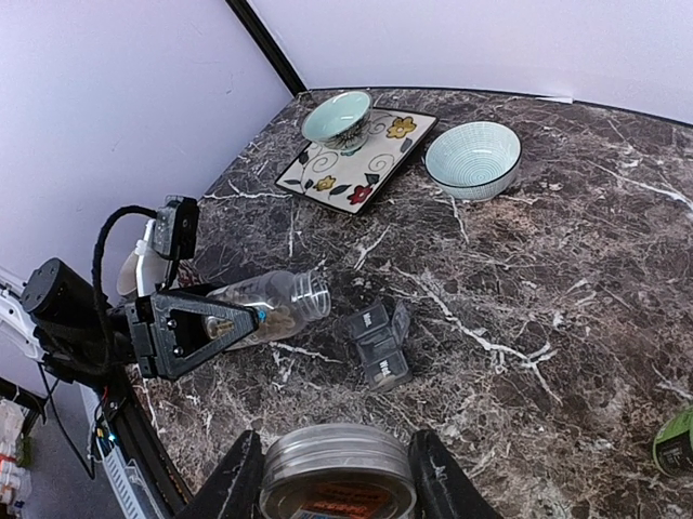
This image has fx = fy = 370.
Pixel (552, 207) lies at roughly 0.357 m from the camera.
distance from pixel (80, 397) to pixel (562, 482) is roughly 0.775 m
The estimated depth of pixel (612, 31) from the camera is 0.316 m.
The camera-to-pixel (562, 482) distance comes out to 0.215 m.
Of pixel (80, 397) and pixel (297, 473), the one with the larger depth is pixel (80, 397).
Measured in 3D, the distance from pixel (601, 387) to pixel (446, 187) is 0.248 m.
